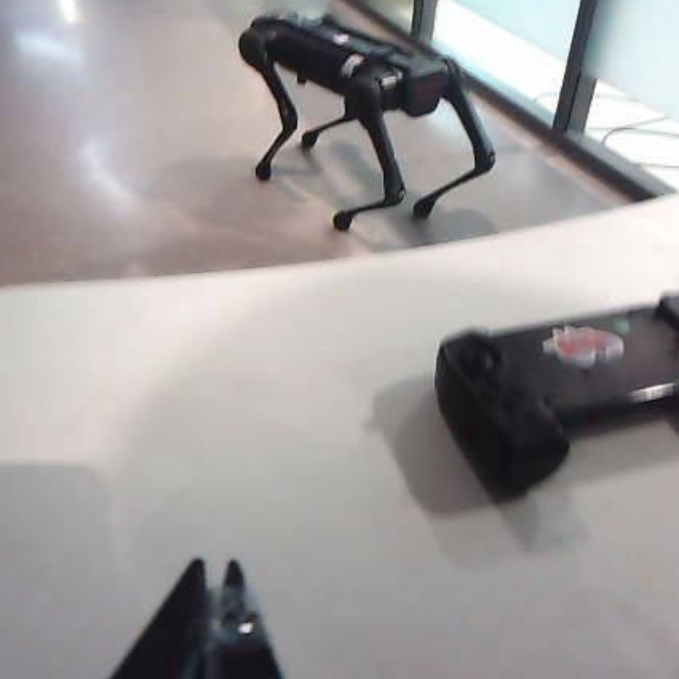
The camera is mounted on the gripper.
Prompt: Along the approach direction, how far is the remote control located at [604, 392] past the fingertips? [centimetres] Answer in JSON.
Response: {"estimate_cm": 29.1}

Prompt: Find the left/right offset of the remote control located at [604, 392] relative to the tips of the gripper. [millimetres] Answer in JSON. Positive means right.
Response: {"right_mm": 200}

